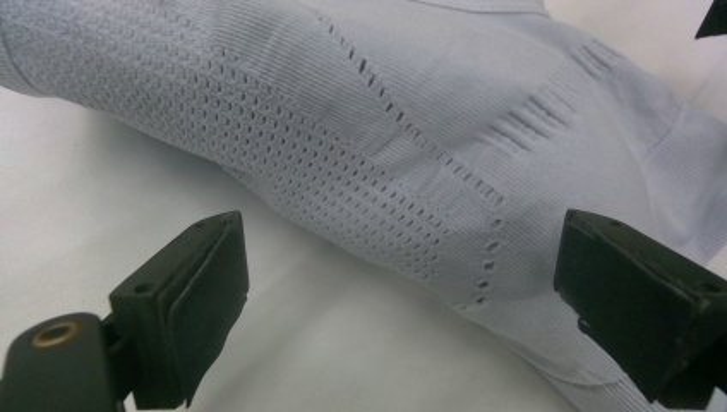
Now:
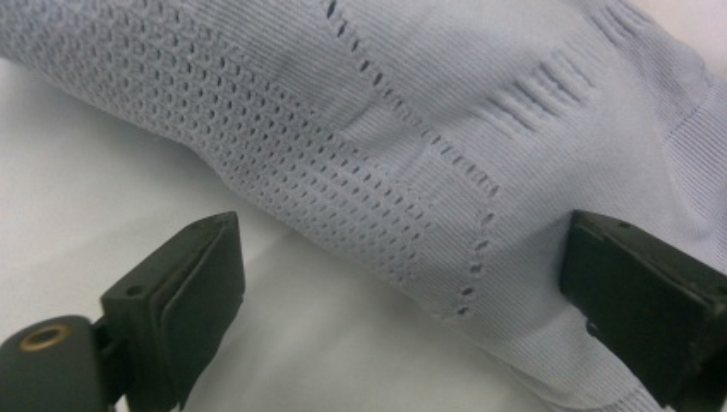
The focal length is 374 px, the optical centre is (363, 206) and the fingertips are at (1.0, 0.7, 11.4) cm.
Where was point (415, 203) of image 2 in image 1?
[435, 214]
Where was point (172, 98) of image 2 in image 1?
[238, 138]
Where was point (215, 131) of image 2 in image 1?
[270, 161]
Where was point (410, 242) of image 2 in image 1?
[432, 247]
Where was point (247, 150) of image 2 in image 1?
[295, 175]
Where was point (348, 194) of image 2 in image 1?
[378, 209]
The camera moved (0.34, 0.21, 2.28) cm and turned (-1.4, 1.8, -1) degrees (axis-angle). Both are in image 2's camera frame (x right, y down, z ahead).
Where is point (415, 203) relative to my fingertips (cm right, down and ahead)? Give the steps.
Match in image 1: (435, 214)
Lens distortion: small
With the camera's turn undone = (435, 214) rotated by (1.4, -1.8, 1) degrees = (423, 206)
Disparity in x = 423 - 415 = 8 px, too small to triangulate
Estimated depth ≈ 8.3 cm
Right of the camera = (x - centre x) * depth / focal length = (415 - 363) * 8.3 / 374 = 1.2 cm
Down from the camera = (y - centre y) * depth / focal length = (203 - 206) * 8.3 / 374 = -0.1 cm
Offset = (right, down, depth) - fingertips = (1.2, -0.1, 8.3) - (1.0, 0.7, 11.4) = (0.2, -0.8, -3.1) cm
Would closing now pinch that exact spot? maybe
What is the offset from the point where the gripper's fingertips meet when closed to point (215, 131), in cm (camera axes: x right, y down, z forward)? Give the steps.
Match in image 1: (270, 161)
Lens distortion: small
With the camera's turn undone = (270, 161) rotated by (1.4, -1.8, 1) degrees = (258, 150)
Disparity in x = 258 - 215 = 43 px
Pixels from centre = 258 - 363 = -105 px
Depth = (focal length * move right - pixels from centre * move ahead) / disparity = (374 * 0.34 - (-105) * 2.28) / 43 = (127.16 - (-239.4)) / 43 = 366.56 / 43 = 8.5 cm
Right of the camera = (x - centre x) * depth / focal length = (215 - 363) * 8.5 / 374 = -3.4 cm
Down from the camera = (y - centre y) * depth / focal length = (131 - 206) * 8.5 / 374 = -1.7 cm
Offset = (right, down, depth) - fingertips = (-3.4, -1.7, 8.5) - (1.0, 0.7, 11.4) = (-4.4, -2.4, -2.9) cm
Would closing now pinch that exact spot? no
